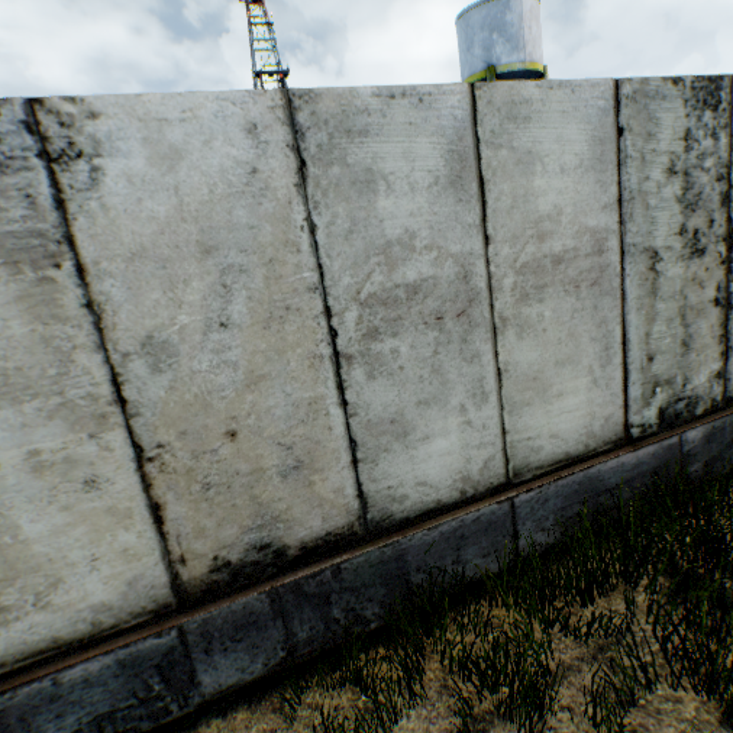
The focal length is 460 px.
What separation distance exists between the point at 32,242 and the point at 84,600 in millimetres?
2018

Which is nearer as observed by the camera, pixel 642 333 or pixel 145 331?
pixel 145 331

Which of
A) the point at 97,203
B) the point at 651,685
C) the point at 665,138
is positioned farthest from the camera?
the point at 665,138

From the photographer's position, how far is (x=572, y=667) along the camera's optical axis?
3117 millimetres

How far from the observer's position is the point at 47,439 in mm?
2618

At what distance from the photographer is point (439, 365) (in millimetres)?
3241

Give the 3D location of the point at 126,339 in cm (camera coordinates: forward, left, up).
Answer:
(262, 130, 16)

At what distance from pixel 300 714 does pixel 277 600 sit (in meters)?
0.74

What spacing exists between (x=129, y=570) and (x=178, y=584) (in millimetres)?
302

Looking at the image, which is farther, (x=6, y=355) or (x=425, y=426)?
(x=425, y=426)

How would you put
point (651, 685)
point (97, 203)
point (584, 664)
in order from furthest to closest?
point (584, 664), point (651, 685), point (97, 203)

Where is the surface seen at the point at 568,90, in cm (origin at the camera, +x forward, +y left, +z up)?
(307, -143, 195)

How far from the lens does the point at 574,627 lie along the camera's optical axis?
3224mm

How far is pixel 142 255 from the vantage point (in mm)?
2544

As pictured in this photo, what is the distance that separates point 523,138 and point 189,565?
354cm

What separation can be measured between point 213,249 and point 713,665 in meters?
3.82

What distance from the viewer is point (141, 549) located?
114 inches

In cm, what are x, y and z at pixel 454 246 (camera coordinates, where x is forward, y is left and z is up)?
(307, -60, 82)

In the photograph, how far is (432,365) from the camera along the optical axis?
3.22 m

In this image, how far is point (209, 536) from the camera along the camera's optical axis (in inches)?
119

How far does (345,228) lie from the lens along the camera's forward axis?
2828 millimetres

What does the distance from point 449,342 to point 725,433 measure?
319 cm

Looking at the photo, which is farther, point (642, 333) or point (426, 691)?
point (642, 333)
